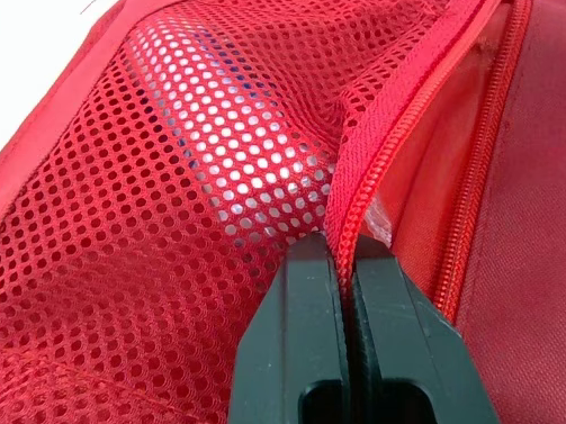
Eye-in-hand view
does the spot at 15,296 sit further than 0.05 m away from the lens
Yes.

